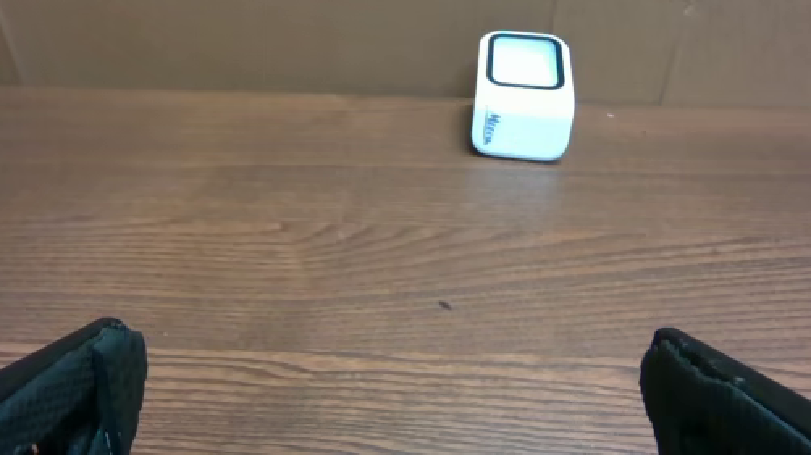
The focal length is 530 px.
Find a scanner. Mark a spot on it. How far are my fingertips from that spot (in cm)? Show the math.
Where the fingertips would meet: pixel (384, 351), depth ~ 9.5 cm
Scanner: pixel (525, 96), depth ~ 48.0 cm
Forward = object depth - fingertip depth = 48.0 - 9.5 = 38.5 cm
Right of the fingertips ~ 12.5 cm
Down from the fingertips ~ -9.8 cm
Straight-line distance = sqrt(forward**2 + right**2 + down**2) = sqrt(38.5**2 + 12.5**2 + (-9.8)**2) = 41.6 cm
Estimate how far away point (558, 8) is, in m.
0.578
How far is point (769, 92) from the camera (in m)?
0.617
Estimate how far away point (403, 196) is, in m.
0.444
